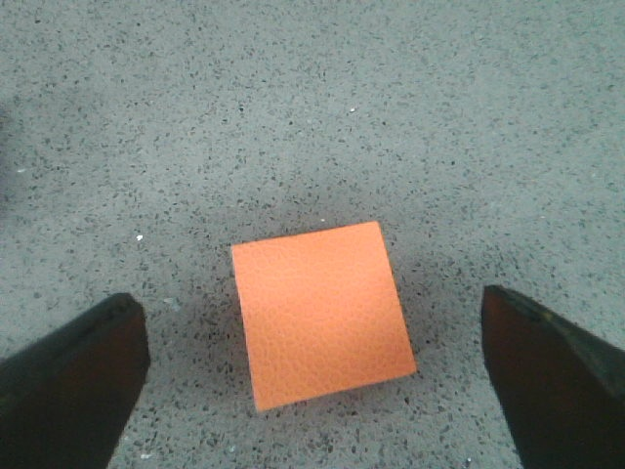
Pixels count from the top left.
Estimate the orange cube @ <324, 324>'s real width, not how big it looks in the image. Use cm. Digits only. 5.9
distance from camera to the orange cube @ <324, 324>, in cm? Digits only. 18.0
